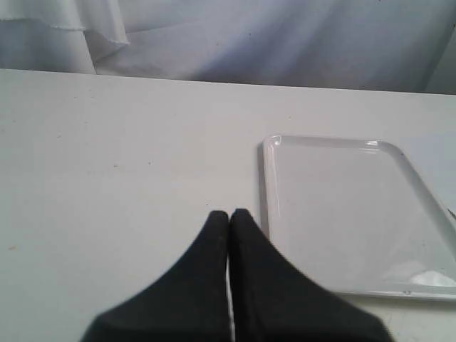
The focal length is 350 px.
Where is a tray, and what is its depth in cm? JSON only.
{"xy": [271, 184], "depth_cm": 42.5}
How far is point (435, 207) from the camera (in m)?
0.399
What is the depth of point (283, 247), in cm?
34.6
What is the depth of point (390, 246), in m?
0.352
